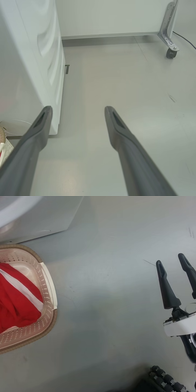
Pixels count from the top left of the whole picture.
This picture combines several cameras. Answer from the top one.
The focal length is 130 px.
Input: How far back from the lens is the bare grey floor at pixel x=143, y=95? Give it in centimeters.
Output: 62.2
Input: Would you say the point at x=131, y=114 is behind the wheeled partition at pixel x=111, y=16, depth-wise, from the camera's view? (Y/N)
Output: N
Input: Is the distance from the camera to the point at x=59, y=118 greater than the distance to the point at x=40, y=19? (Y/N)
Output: Y
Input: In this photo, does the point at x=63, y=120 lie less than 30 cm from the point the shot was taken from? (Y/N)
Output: N
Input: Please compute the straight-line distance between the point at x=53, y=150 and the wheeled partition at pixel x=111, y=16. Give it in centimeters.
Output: 74.5
